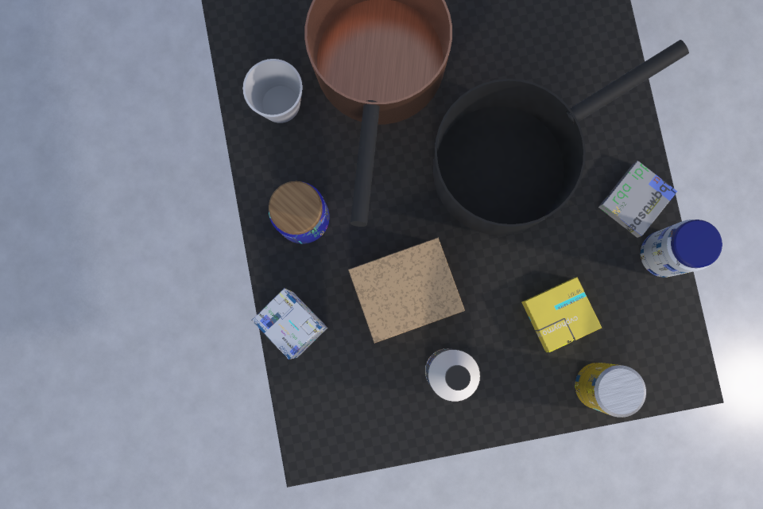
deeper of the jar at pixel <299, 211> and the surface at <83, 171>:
surface at <83, 171>
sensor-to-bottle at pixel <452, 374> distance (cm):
97.6
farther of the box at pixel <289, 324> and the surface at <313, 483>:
surface at <313, 483>
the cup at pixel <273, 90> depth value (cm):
121.0
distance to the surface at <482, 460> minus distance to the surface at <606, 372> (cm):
98.4
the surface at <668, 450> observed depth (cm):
202.5
